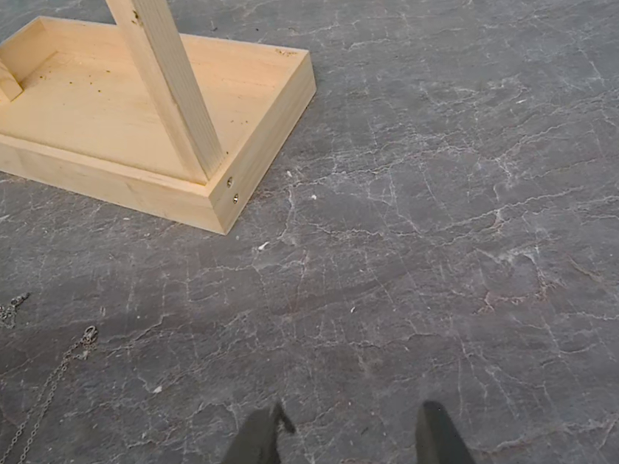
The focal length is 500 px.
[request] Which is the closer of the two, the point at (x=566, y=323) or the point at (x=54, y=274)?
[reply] It looks like the point at (x=566, y=323) is nearer.
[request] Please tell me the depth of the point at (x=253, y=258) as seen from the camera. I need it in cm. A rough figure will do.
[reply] 32 centimeters from the camera.
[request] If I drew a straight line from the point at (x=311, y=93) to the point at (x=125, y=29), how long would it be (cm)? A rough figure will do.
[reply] Straight line: 19 centimeters.
